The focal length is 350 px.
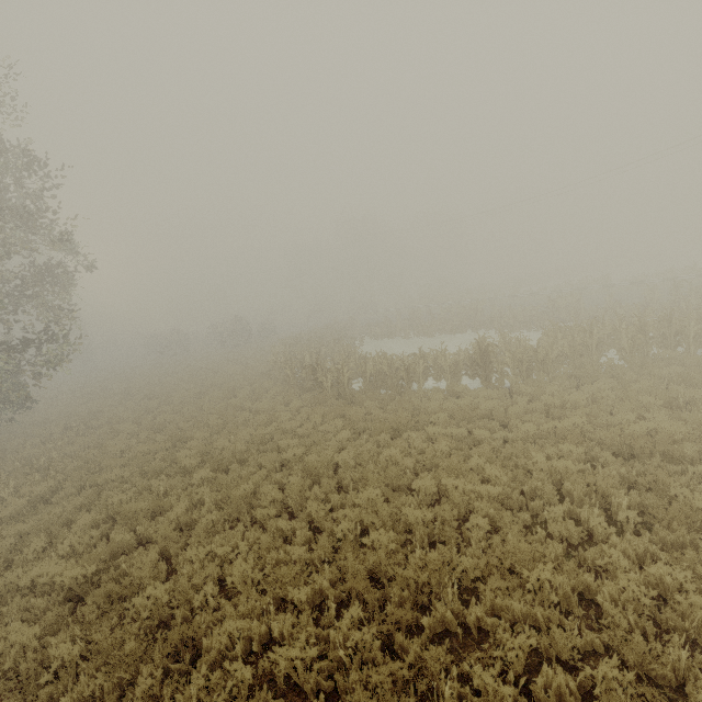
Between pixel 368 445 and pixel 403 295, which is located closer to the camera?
pixel 368 445

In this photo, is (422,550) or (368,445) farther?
(368,445)

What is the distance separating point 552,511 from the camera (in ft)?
22.5

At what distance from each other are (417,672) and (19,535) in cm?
1111

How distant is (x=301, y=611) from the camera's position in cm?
572

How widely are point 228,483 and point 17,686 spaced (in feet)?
15.3

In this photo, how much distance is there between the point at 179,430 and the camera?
47.0 feet

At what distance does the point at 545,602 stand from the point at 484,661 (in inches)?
54.1

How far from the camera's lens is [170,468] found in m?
10.9

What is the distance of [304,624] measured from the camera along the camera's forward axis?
520cm

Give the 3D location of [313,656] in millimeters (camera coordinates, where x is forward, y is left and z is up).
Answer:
(4488, 484, -3906)

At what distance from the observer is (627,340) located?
13.2 m

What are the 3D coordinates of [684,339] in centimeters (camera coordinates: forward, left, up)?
(1337, -1272, 44)

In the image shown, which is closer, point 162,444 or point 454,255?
point 162,444

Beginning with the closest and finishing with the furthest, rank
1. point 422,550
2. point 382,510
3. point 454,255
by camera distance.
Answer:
point 422,550 < point 382,510 < point 454,255

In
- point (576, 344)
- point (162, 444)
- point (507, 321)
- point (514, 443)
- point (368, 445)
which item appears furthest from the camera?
point (507, 321)

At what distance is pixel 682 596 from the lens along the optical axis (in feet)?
14.5

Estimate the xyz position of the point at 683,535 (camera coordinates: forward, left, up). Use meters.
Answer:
(5.47, -5.19, -2.88)

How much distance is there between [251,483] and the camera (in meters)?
8.82

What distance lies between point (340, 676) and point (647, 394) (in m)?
11.2
